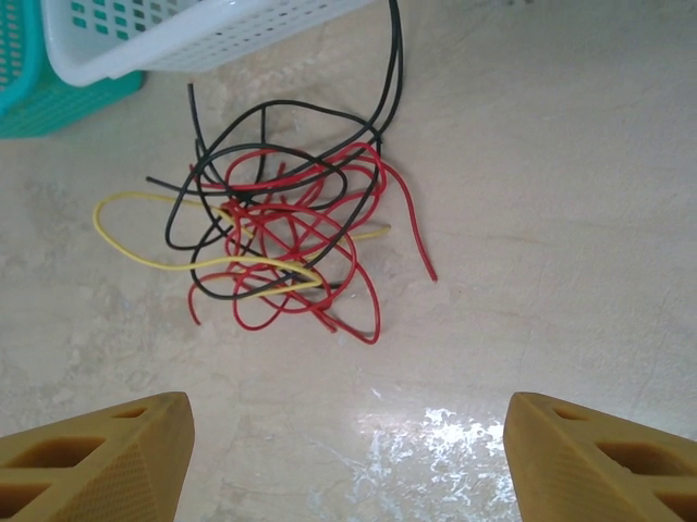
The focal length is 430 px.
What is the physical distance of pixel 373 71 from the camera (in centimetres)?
28.7

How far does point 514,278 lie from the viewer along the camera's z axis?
24.9cm

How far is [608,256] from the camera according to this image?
0.739ft

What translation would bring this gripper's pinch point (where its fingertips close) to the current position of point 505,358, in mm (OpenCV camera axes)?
(94, 25, 159)

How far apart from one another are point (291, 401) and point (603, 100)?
0.937 ft

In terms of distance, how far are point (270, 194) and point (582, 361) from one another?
0.761 ft

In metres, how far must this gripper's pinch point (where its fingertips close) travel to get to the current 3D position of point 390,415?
0.21

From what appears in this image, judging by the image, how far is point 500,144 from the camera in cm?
24.9

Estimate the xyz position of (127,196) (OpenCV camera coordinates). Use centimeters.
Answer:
(-21.5, -6.1, 42.2)

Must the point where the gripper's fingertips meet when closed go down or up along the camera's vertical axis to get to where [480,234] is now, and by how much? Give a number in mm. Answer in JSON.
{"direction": "up", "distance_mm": 48}

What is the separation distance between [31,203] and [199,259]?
0.30 m

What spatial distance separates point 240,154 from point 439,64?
16.9 centimetres

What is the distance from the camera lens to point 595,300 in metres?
0.23

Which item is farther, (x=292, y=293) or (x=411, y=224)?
(x=292, y=293)

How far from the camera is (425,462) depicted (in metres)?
0.28

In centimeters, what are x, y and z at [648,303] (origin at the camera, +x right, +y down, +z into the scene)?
(15.5, 2.3, 21.8)

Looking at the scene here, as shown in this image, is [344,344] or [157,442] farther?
[344,344]

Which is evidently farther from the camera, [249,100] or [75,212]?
[75,212]

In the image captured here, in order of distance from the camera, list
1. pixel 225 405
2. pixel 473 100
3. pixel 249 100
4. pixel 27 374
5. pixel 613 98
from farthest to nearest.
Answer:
pixel 27 374 → pixel 225 405 → pixel 249 100 → pixel 473 100 → pixel 613 98

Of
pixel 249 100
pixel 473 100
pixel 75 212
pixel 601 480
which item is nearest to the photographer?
pixel 601 480

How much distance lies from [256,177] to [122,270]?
7.77 inches

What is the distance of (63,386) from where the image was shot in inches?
19.57

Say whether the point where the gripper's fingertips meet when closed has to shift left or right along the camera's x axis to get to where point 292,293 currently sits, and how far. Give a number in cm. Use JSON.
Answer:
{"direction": "left", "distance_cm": 3.9}

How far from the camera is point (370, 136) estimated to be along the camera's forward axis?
29.0cm

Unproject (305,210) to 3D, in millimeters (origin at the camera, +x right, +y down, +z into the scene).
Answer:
(-28, -33, 297)

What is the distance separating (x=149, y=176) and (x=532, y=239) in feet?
1.11

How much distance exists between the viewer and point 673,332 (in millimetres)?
213
